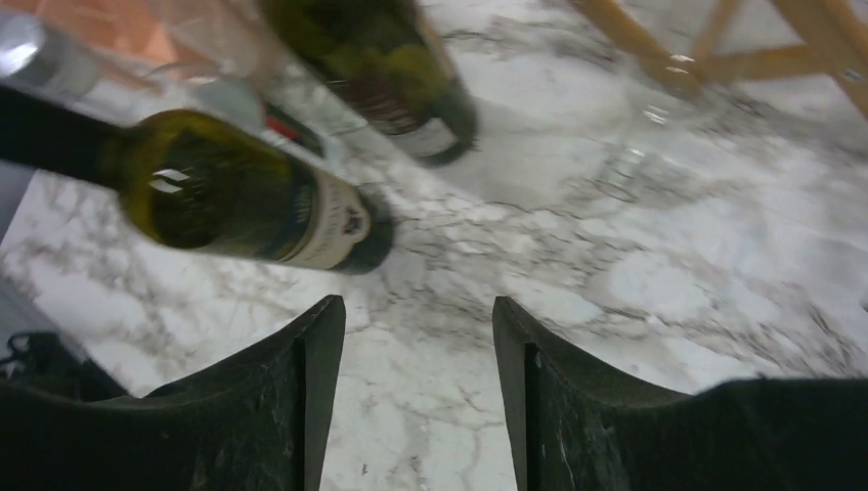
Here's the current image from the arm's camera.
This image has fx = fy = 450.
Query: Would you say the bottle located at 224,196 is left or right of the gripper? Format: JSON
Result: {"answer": "left"}
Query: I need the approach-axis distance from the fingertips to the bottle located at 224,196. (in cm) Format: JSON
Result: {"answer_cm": 7.7}
